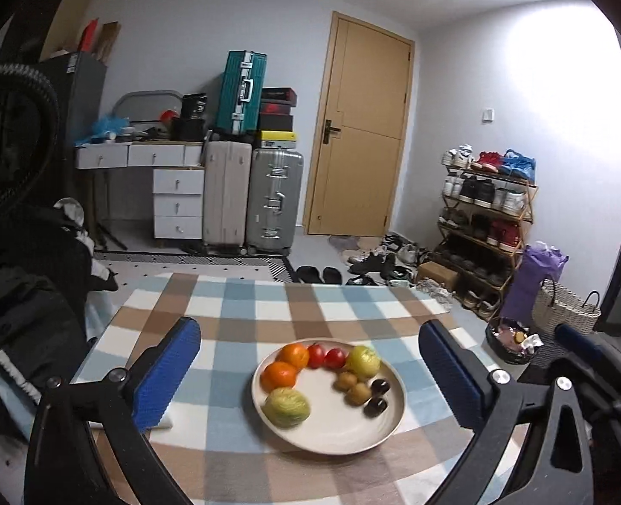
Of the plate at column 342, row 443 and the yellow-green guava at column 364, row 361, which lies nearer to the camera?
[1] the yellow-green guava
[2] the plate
2
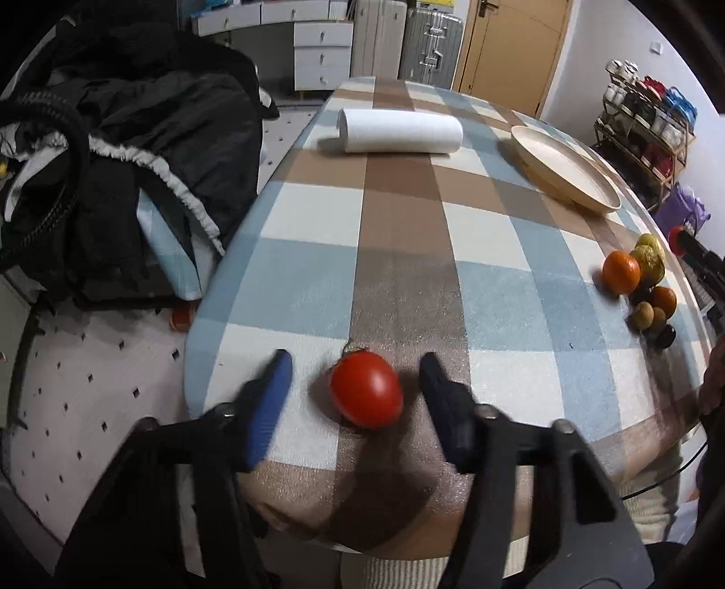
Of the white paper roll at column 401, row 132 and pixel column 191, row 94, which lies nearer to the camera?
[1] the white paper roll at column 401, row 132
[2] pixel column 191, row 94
1
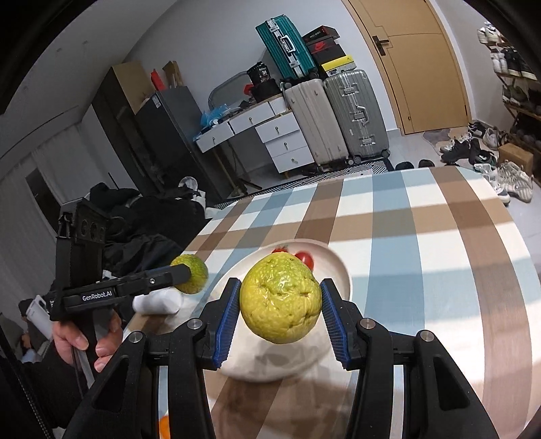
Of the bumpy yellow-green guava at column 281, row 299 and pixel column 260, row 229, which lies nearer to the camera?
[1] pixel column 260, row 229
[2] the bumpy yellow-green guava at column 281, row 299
2
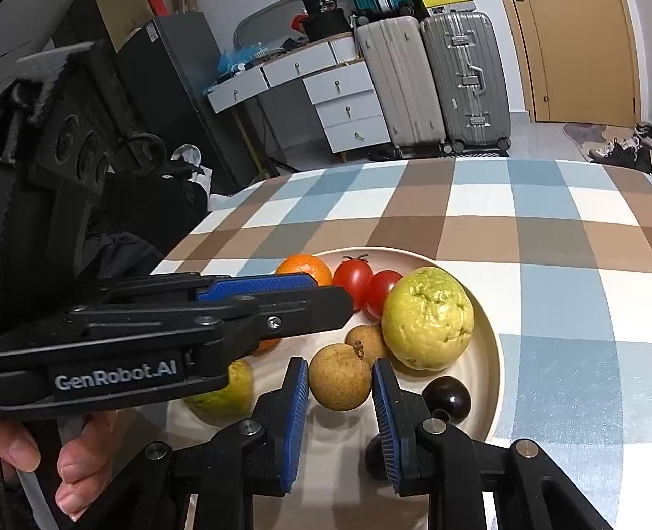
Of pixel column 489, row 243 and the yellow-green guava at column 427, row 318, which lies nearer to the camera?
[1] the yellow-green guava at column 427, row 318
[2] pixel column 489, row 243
1
